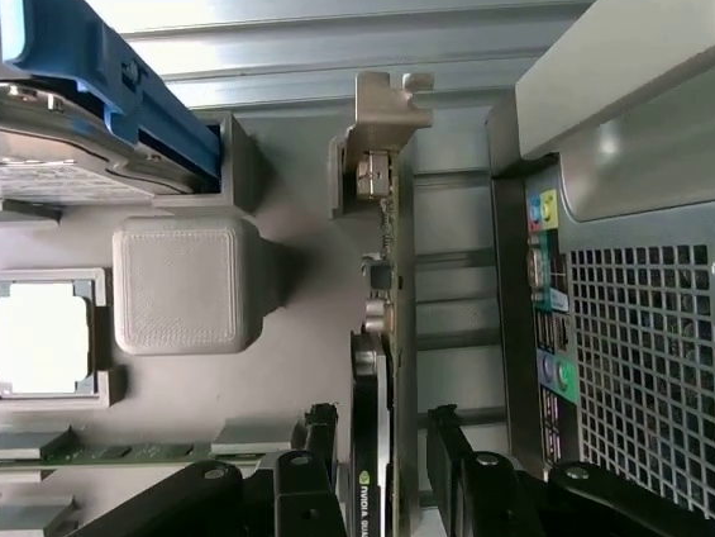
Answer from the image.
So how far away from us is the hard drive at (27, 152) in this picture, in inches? 5.0 in
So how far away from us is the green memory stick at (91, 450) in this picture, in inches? 9.1 in
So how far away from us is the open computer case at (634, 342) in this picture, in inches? 6.0 in
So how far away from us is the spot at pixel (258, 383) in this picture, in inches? 9.6 in
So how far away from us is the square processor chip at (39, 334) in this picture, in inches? 8.8 in
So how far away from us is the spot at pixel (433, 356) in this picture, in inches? 9.8 in
